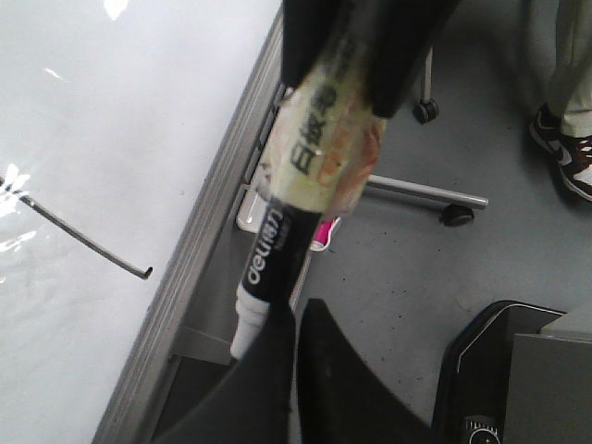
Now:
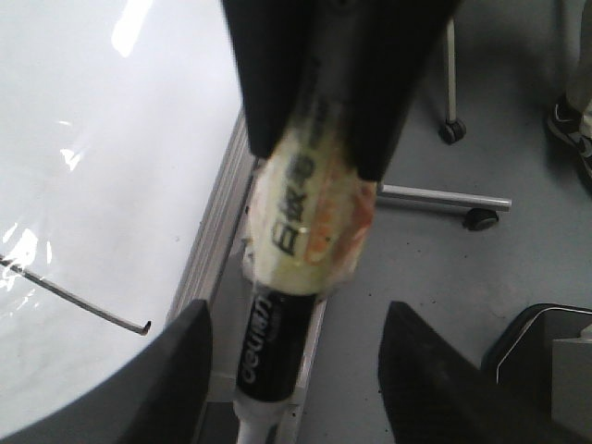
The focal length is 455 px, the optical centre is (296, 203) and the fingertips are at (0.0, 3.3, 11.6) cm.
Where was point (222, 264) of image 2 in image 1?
[223, 220]
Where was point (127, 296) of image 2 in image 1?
[131, 241]
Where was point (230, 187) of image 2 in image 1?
[236, 148]
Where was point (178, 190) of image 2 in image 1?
[185, 145]
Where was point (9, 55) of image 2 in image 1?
out of view
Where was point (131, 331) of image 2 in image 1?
[133, 274]
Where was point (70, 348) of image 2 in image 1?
[75, 284]
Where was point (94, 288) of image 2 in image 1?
[101, 229]
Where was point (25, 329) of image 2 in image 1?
[33, 261]
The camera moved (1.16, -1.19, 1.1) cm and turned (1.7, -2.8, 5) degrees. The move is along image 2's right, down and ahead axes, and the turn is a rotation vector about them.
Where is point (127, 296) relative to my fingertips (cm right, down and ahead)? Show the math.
Same point in image 1: (131, 241)
Lens distortion: small
Without the rotation = (131, 241) rotated by (-1.7, 2.8, -5) degrees = (160, 267)
Parallax in x = 160 - 127 = 33 px
Pixels from centre = 160 - 296 = -136 px
Depth = (focal length × move right - pixels from centre × move ahead) / parallax = (455 × 1.16 - (-136) × 1.1) / 33 = (527.8 - (-149.6)) / 33 = 677.4 / 33 = 20.5 cm
Right of the camera = (x - centre x) × depth / focal length = (127 - 296) × 20.5 / 455 = -7.6 cm
Down from the camera = (y - centre y) × depth / focal length = (296 - 203) × 20.5 / 455 = 4.2 cm
Offset = (right, down, depth) - fingertips = (-7.6, 4.2, 20.5) - (0.0, 3.3, 11.6) = (-7.6, 0.9, 8.9) cm
Between the fingers? no
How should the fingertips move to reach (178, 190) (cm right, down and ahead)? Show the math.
Same point in image 1: (185, 145)
Lens distortion: small
Without the rotation = (185, 145) rotated by (-1.7, 2.8, -5) degrees = (205, 168)
Parallax in x = 205 - 178 = 27 px
Pixels from centre = 205 - 296 = -91 px
Depth = (focal length × move right - pixels from centre × move ahead) / parallax = (455 × 1.16 - (-91) × 1.1) / 27 = (527.8 - (-100.1)) / 27 = 627.9 / 27 = 23.3 cm
Right of the camera = (x - centre x) × depth / focal length = (178 - 296) × 23.3 / 455 = -6.0 cm
Down from the camera = (y - centre y) × depth / focal length = (190 - 203) × 23.3 / 455 = -0.7 cm
Offset = (right, down, depth) - fingertips = (-6.0, -0.7, 23.3) - (0.0, 3.3, 11.6) = (-6.0, -4.0, 11.7) cm
Between the fingers? no
